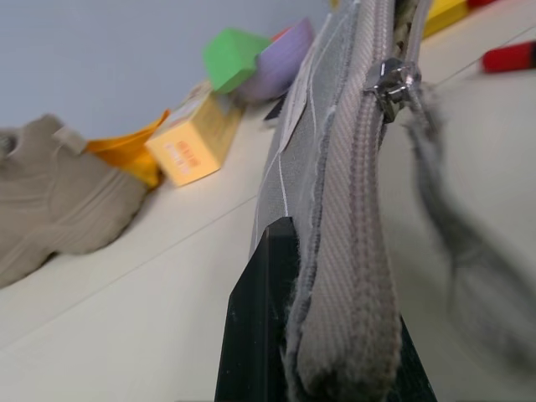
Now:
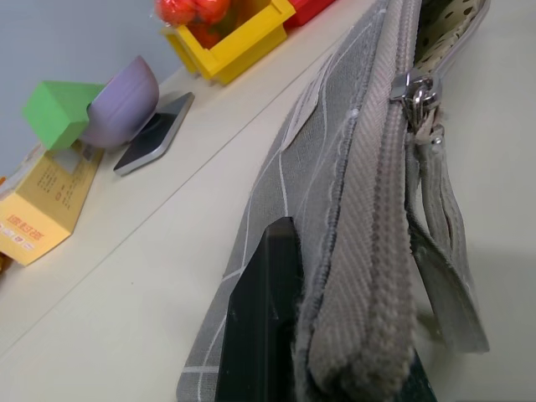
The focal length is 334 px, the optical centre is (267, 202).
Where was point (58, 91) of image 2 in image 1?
[236, 39]
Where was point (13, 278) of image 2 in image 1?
[166, 195]
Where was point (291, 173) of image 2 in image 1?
moved
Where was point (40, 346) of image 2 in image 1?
[201, 250]
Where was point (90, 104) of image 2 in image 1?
[258, 55]
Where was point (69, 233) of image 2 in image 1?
[218, 167]
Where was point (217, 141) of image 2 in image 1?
hidden
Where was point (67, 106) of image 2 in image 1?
[241, 54]
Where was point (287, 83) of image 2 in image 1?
[468, 61]
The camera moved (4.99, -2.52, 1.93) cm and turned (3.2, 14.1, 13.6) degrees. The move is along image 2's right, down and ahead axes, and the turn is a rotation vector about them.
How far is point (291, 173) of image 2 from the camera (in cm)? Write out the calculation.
In image 1: it moved, so can't triangulate
Depth by eye ≈ 11.7 cm
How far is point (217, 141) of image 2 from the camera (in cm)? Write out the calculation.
In image 1: hidden, so can't triangulate
Depth by eye ≈ 29.5 cm
